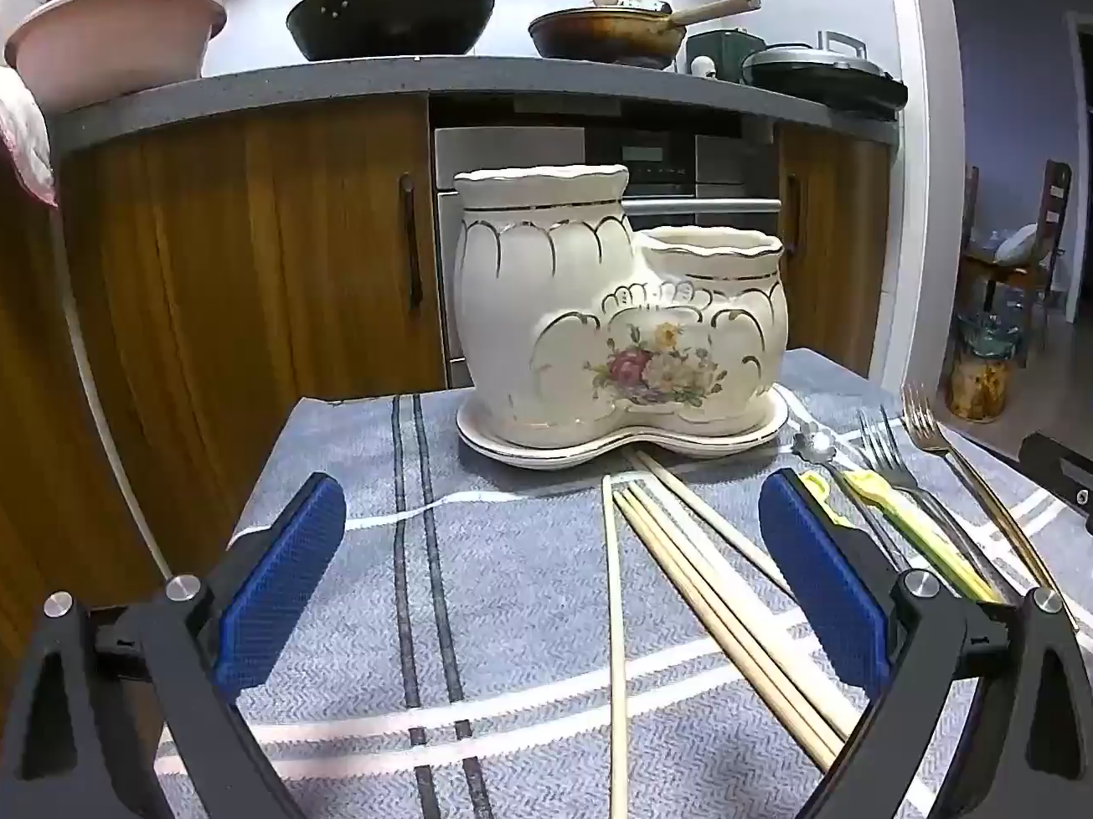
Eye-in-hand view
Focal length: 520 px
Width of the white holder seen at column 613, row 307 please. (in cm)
16.3 cm
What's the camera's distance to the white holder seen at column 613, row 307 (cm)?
22.8 cm
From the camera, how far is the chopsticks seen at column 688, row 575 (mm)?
187 mm
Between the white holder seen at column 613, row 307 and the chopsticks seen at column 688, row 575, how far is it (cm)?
12.0 cm
